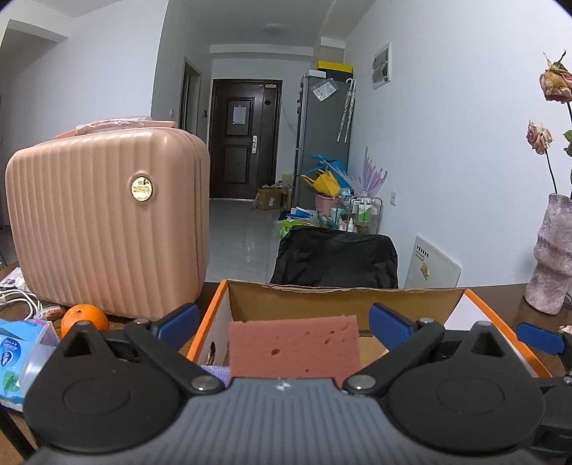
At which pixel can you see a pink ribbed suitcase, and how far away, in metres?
[107, 221], 0.245 metres

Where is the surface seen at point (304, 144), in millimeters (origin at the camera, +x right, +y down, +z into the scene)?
(206, -1000, 2699)

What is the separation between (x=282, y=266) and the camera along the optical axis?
1.063m

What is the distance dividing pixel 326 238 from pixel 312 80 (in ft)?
7.048

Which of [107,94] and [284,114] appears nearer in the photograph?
[107,94]

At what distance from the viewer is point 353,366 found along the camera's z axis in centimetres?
11.1

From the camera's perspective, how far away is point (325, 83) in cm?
247.5

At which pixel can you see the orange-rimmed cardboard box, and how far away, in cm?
(343, 293), 30.8 cm

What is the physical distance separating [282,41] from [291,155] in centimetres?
198.8

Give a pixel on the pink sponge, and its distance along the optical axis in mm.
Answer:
(293, 345), 116 mm

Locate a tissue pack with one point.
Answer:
(21, 354)

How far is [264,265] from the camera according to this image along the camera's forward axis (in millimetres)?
2366

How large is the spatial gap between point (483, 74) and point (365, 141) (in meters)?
1.557

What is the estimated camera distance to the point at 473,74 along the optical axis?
76.9 centimetres

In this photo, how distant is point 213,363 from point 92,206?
211mm

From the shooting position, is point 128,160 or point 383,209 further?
point 383,209

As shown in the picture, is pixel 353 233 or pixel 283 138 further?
pixel 283 138

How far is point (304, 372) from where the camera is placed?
0.107m

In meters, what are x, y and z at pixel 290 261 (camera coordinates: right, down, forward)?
(0.023, 0.088, 1.093)

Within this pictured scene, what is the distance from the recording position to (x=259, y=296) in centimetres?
31.0

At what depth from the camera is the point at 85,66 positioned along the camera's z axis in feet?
5.786
